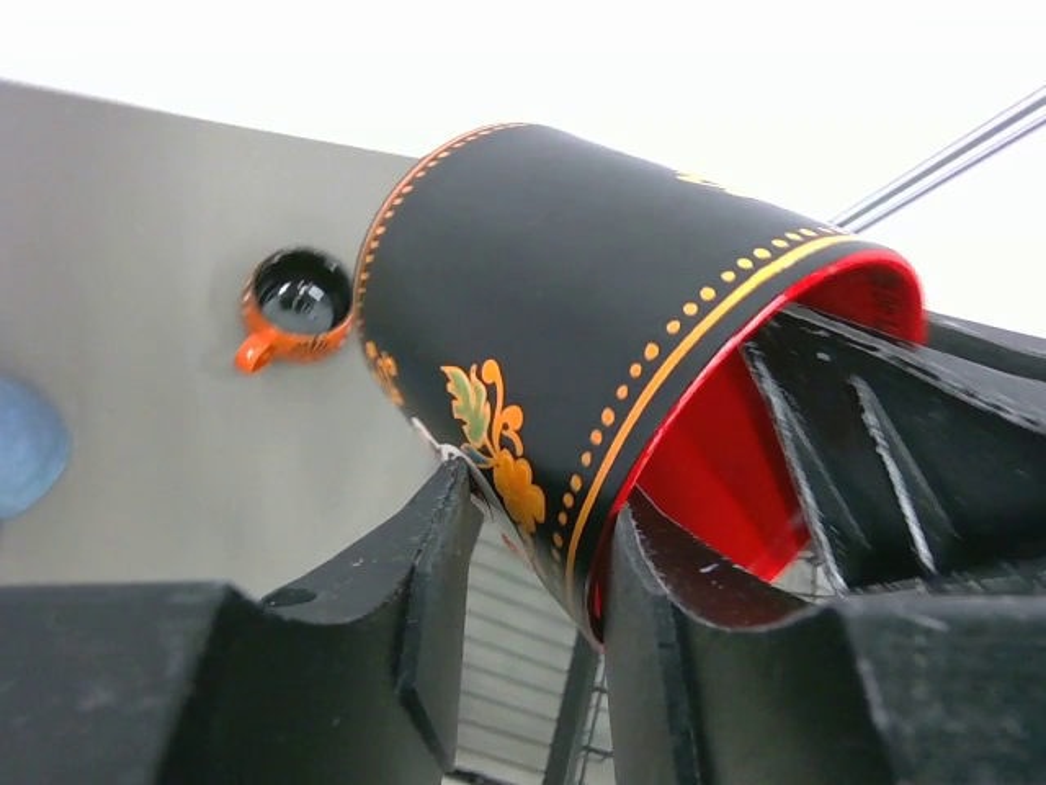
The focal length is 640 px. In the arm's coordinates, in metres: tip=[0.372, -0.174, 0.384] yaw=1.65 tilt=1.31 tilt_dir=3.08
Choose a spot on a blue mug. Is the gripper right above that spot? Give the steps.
Blue mug: pixel (35, 437)
Spot straight below the gripper: (535, 475)
Gap right in the picture ≈ -0.170 m
Gap up in the picture ≈ 0.080 m
Picture right, in the arm's axes = (cos(yaw), sin(yaw)) = (cos(1.65), sin(1.65)) = (-0.079, 0.997)
Picture up, in the arm's axes = (-sin(yaw), cos(yaw)) = (-0.997, -0.079)
Move = gap right * picture right + gap up * picture up = -0.170 * (-0.079, 0.997) + 0.080 * (-0.997, -0.079) = (-0.066, -0.176) m
Goal = tip + move = (0.372, -0.174) + (-0.066, -0.176) = (0.306, -0.350) m
Distance to move = sqrt((-0.066)^2 + (-0.176)^2) = 0.188 m
Lined up (within 0.02 m)? 0.188 >= 0.02, so no
